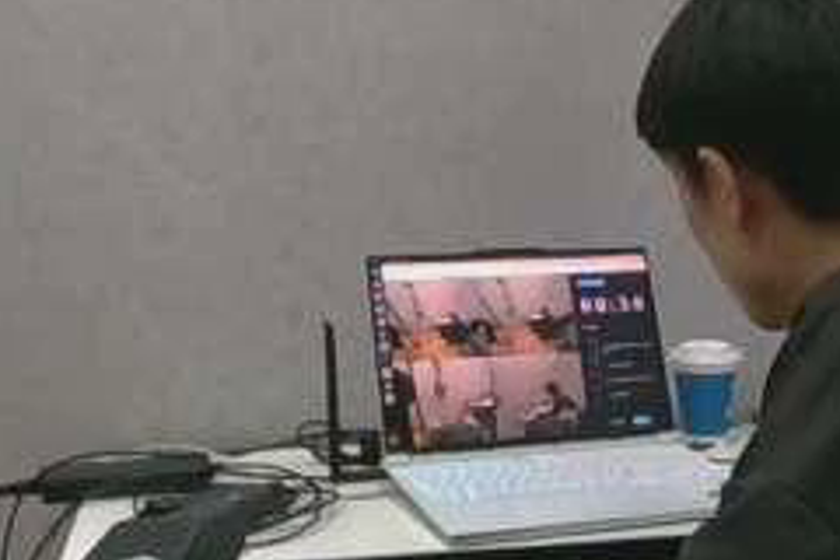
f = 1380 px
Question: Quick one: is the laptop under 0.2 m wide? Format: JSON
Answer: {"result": false}

